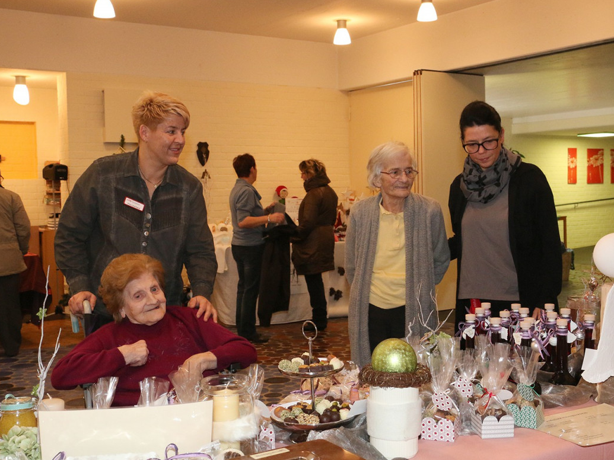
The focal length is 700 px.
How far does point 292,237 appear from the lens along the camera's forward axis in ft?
21.2

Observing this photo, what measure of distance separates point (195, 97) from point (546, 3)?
3.90 m

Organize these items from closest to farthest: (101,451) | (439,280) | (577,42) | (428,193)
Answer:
1. (101,451)
2. (439,280)
3. (577,42)
4. (428,193)

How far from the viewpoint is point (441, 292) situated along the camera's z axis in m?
7.76

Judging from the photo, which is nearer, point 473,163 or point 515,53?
point 473,163

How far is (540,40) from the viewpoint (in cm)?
647

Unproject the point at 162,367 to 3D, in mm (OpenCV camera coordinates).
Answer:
(-493, 472, 2411)

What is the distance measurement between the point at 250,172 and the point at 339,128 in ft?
10.1

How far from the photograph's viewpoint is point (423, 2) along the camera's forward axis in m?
6.46

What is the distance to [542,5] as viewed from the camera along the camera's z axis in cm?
641

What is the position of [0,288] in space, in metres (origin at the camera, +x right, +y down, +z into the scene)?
(-2.67, 0.51, 6.17)

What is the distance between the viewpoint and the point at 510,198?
279 cm

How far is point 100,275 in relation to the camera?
283cm

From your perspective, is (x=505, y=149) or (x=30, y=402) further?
(x=505, y=149)

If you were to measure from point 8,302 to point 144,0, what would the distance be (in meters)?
3.07

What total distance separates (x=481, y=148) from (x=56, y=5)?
5555mm

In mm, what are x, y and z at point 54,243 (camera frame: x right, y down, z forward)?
(-977, 54, 2745)

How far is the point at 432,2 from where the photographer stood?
6.79 meters

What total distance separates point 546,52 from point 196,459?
5966 millimetres

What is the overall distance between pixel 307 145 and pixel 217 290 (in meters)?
2.60

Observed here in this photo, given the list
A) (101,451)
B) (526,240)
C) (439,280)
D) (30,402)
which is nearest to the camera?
(101,451)

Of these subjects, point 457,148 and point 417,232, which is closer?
point 417,232

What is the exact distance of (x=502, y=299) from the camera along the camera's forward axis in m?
2.80
